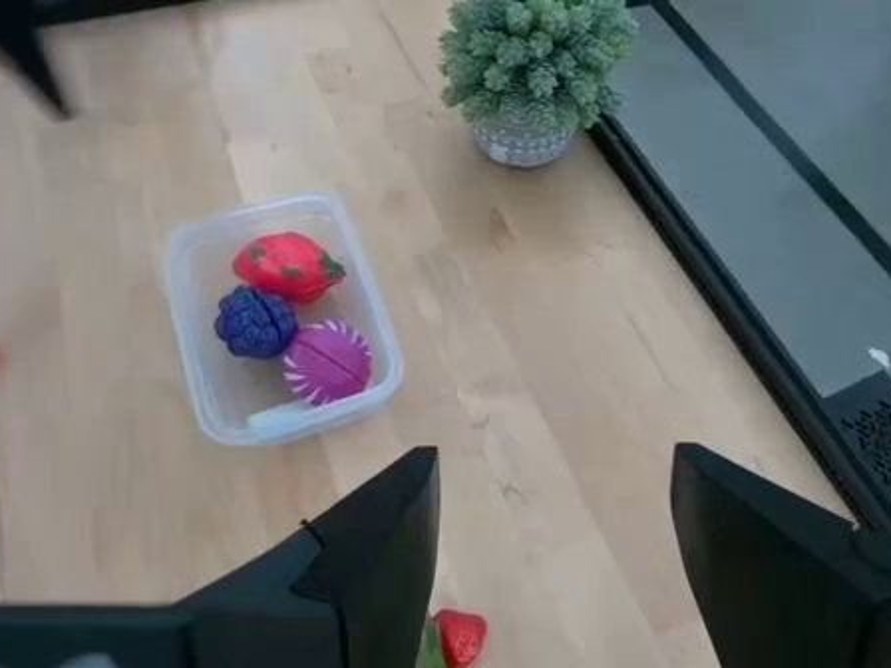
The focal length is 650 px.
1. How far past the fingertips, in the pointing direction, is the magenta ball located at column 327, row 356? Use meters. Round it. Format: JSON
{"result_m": 0.27}
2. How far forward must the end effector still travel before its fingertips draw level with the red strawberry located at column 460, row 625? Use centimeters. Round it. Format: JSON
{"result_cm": 18}
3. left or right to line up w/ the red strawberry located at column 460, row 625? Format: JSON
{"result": "left"}
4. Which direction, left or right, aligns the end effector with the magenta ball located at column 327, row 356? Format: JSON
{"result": "left"}
